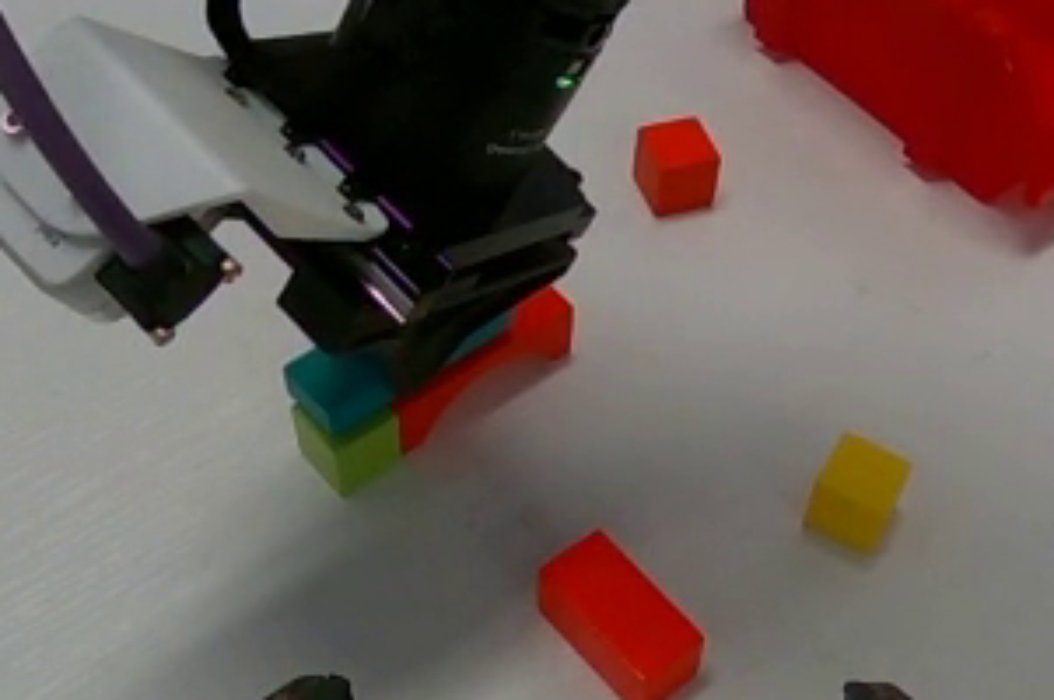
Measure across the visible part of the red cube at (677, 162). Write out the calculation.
Actual size ~ 3.7 cm
Edges: (677, 117), (677, 215)
Apparent size = 215 - 117 = 98 px
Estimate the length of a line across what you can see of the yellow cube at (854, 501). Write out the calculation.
Actual size ~ 3.7 cm
Edges: (836, 548), (877, 444)
Apparent size = sqrt((877 - 836)**2 + (548 - 444)**2) = 112 px
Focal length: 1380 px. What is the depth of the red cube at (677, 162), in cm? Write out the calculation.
Depth = focal length * actual size / apparent size = 1380 * 3.7 / 98 = 52.1 cm
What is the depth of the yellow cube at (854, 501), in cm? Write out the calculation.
Depth = focal length * actual size / apparent size = 1380 * 3.7 / 112 = 45.6 cm
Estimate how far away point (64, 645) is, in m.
0.418
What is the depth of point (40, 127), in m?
0.257
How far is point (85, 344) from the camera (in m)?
0.478
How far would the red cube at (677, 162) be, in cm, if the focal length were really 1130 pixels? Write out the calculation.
Depth = focal length * actual size / apparent size = 1130 * 3.7 / 98 = 42.7 cm
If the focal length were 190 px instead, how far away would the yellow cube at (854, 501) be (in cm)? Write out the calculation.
Depth = focal length * actual size / apparent size = 190 * 3.7 / 112 = 6.3 cm
